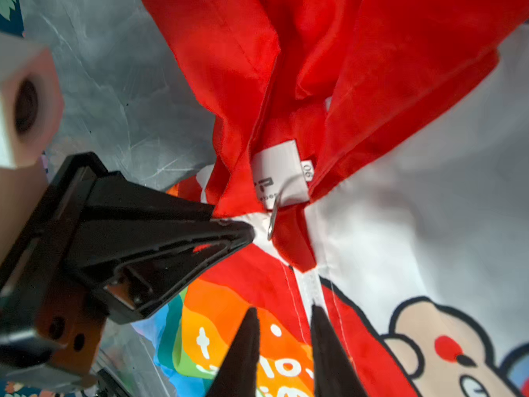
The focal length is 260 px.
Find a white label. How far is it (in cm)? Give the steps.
Position in the image: (277, 164)
Opposite edges: (271, 147), (285, 205)
Apparent size = sqrt((285 - 271)^2 + (205 - 147)^2) = 60 px
Actual size: about 3.0 cm
Depth = focal length * actual size / apparent size = 260 * 3.0 / 60 = 13.0 cm
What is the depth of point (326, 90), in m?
0.13
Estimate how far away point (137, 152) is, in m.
0.31
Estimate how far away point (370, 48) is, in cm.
10.4
